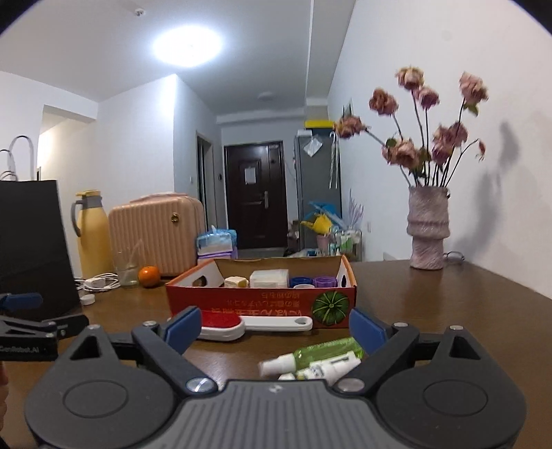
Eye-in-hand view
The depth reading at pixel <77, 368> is 2in.
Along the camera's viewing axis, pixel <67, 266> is 19in out.
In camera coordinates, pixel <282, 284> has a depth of 22in.
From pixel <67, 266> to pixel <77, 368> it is 25in.
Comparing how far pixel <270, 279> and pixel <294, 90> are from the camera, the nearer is pixel <270, 279>.
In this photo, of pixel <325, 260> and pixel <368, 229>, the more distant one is pixel <368, 229>.
